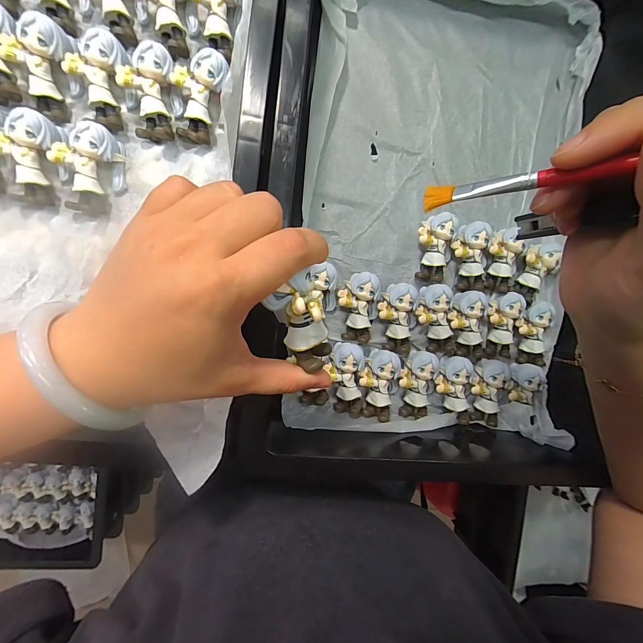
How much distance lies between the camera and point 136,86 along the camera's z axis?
0.768ft

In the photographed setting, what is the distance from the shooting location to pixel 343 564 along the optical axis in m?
0.201

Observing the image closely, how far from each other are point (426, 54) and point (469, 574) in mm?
431

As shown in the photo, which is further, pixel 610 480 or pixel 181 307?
pixel 610 480

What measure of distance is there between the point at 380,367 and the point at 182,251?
0.208m

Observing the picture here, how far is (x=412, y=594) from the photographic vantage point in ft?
0.647

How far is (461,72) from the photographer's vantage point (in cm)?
30.8

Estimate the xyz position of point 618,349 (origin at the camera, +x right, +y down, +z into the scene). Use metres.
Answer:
(0.139, 0.013, 0.148)

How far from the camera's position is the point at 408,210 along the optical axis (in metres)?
0.312

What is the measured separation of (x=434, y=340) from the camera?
311 millimetres

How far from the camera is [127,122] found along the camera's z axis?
25.8 cm

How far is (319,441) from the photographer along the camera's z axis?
291 mm

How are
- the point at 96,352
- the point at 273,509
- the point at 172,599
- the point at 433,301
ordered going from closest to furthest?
the point at 96,352
the point at 172,599
the point at 273,509
the point at 433,301

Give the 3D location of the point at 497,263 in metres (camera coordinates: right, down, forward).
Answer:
(0.170, -0.055, 0.307)

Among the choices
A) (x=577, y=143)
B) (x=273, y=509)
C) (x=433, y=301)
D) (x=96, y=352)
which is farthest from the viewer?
(x=433, y=301)

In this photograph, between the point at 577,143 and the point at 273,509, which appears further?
the point at 273,509

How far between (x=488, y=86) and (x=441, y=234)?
6.24 inches

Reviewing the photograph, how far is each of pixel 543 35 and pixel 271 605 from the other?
0.509 metres

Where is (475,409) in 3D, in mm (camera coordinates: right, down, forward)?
(155, 89, 320)

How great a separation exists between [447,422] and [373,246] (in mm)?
180

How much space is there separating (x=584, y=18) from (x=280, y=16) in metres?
0.292

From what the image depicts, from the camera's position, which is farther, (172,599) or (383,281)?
(383,281)

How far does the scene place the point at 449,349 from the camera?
0.301 meters
